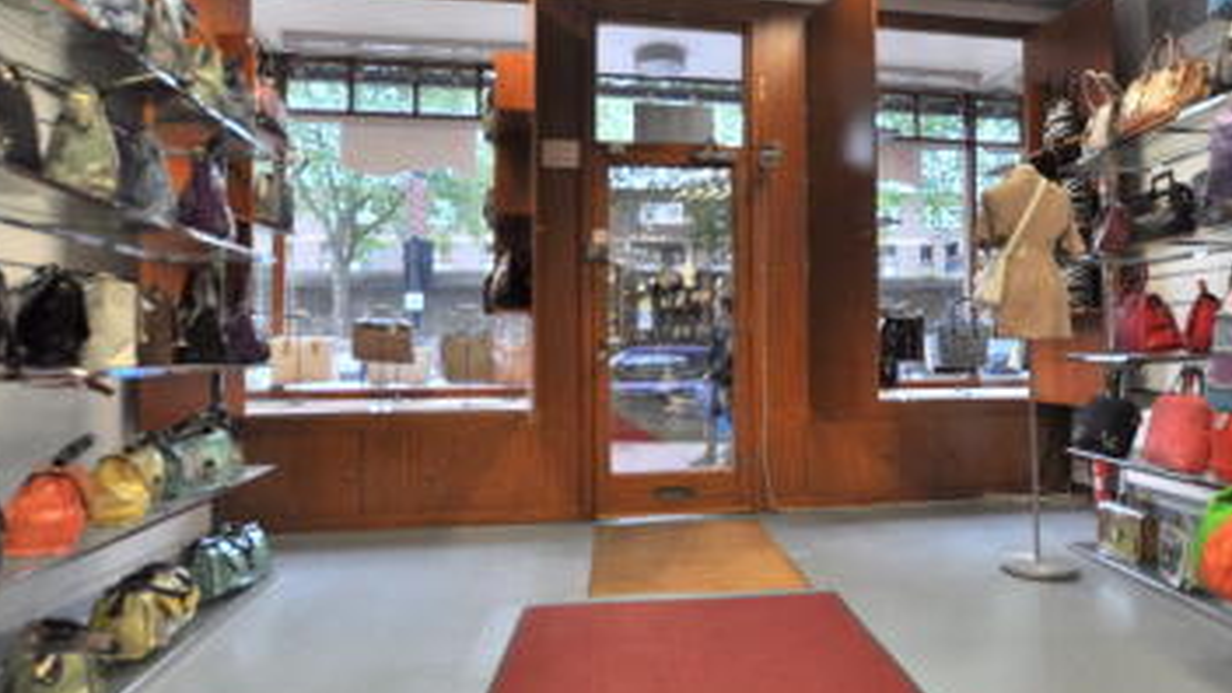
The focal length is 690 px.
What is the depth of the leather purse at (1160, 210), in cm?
267.7
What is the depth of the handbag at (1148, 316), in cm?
275.3
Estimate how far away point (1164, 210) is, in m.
2.61
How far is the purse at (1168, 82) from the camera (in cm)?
263.2
